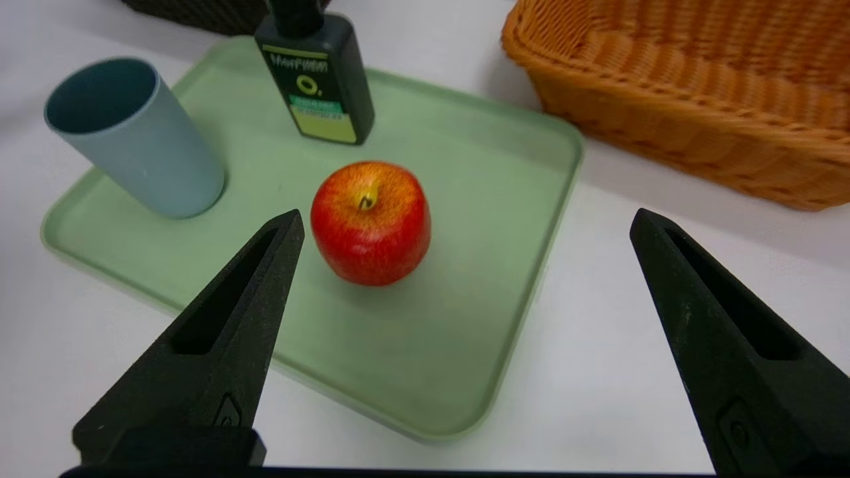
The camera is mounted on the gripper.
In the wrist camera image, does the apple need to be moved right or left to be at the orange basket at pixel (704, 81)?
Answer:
right
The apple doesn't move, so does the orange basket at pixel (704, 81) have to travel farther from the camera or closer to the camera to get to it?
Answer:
closer
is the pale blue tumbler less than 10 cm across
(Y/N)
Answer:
Y.
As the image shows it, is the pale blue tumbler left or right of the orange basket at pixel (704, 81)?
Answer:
left
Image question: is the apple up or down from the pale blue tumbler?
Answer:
down
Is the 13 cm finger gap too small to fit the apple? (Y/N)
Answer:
N.
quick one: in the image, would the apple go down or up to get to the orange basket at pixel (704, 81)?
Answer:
up
